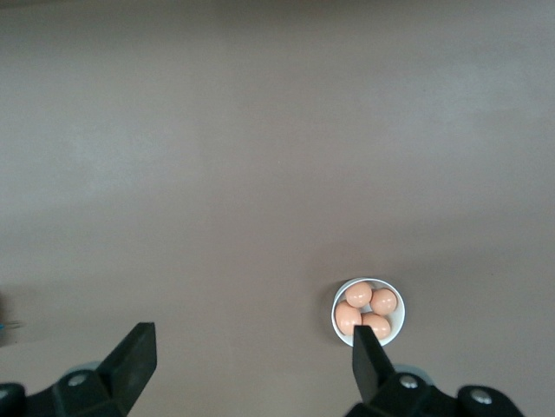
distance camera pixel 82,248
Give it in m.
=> Pixel 82,248 sits about 0.560 m away.
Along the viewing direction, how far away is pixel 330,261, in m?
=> Depth: 0.568 m.
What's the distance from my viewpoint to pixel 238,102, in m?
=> Depth: 0.539 m.
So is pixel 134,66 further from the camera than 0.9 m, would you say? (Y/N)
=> N
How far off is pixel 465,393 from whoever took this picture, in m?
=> 0.098 m or so.
